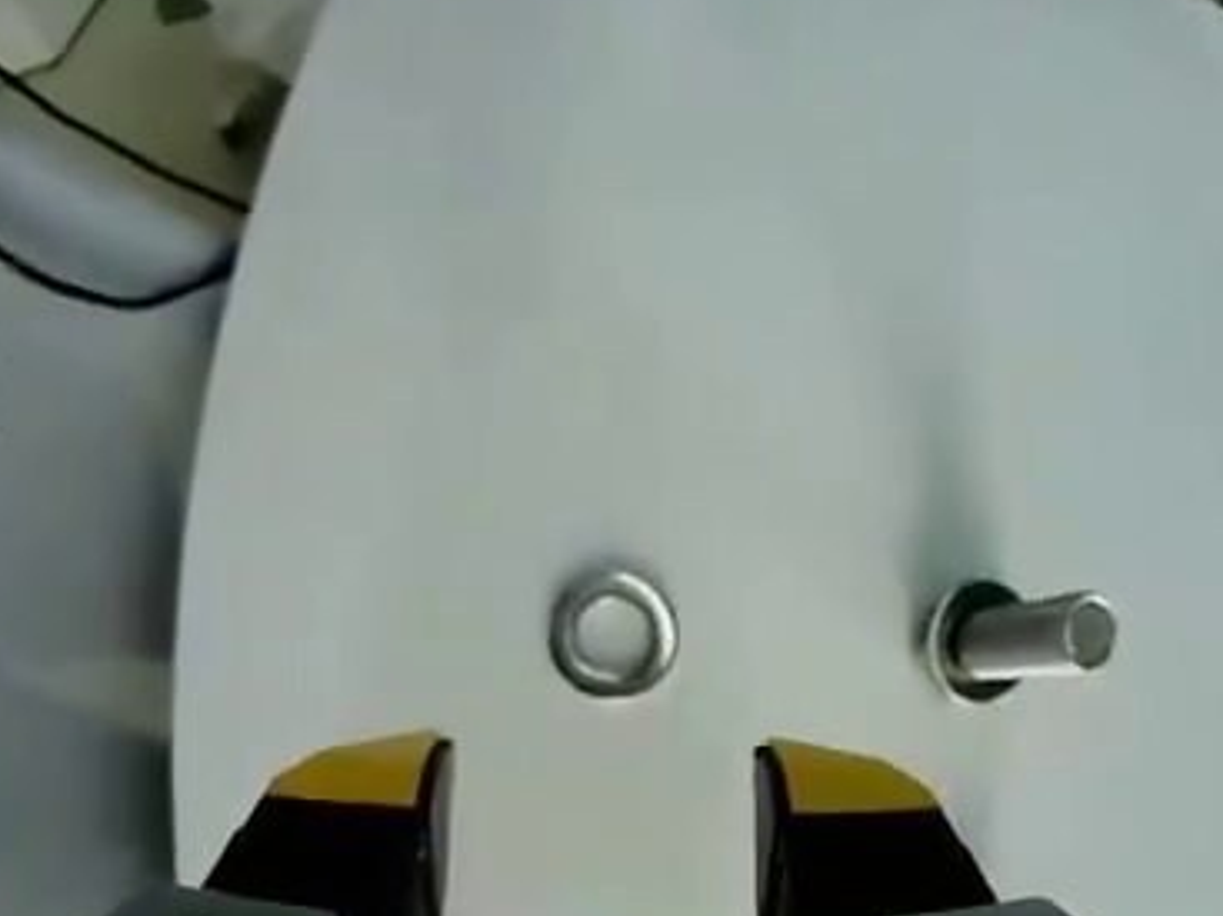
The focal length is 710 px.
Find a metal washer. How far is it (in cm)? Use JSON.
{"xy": [601, 584], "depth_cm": 19.2}
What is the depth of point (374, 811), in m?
0.077
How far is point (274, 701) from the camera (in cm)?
18.7
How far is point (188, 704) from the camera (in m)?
0.187
